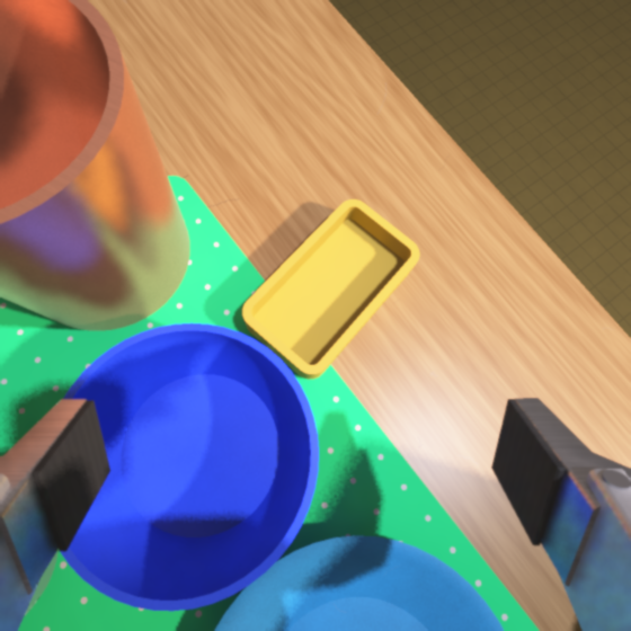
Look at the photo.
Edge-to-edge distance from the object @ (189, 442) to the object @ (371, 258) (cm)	1
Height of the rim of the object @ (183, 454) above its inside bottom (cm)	4
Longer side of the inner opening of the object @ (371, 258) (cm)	8
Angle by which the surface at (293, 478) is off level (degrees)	68
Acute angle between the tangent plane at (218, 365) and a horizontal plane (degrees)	61
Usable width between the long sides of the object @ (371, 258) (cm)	4
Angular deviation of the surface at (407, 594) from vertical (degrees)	69
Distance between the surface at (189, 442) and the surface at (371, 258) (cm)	13
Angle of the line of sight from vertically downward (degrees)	16
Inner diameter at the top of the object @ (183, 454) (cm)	9
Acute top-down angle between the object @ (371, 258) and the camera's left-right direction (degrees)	49
